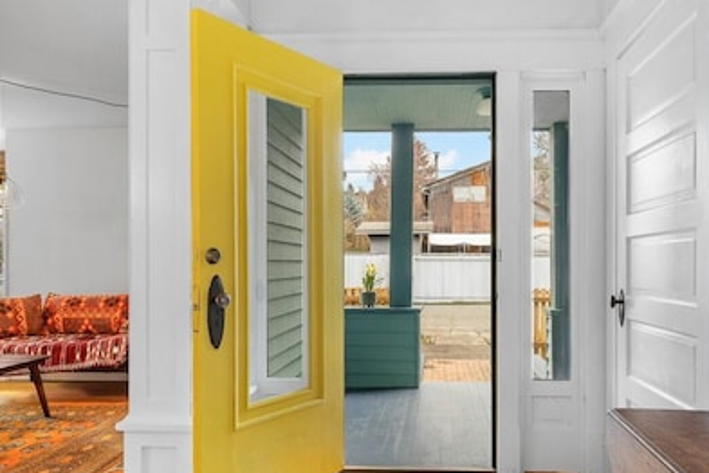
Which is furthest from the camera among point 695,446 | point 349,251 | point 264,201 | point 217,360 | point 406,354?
point 349,251

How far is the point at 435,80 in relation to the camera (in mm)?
2918

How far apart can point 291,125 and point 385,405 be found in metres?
2.41

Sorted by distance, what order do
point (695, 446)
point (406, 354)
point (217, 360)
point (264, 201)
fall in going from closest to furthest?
point (695, 446) < point (217, 360) < point (264, 201) < point (406, 354)

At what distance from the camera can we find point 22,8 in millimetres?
3542

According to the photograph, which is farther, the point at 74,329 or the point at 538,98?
the point at 74,329

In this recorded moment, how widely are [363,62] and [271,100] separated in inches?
22.0

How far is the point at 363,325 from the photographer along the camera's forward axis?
4.80 meters

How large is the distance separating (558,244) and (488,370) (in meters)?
2.89

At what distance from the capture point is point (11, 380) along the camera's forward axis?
17.8ft

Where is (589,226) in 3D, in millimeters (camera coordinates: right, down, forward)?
(1162, -49, 2640)

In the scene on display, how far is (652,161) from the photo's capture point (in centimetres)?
211

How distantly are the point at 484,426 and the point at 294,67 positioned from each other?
2.49 meters

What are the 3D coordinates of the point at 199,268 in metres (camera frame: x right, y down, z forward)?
(-0.57, 0.12, 2.15)

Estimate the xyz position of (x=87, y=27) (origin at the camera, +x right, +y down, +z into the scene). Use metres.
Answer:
(-1.64, -1.29, 3.78)

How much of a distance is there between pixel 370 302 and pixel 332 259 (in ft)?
7.66

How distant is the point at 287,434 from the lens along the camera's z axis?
2436 mm

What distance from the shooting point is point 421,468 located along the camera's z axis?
2799mm

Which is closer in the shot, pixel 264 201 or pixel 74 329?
pixel 264 201

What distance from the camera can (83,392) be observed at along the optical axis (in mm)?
5065

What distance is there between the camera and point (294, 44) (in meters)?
2.89

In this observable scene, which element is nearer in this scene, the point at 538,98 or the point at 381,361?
the point at 538,98

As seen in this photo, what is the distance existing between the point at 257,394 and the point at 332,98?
55.7 inches
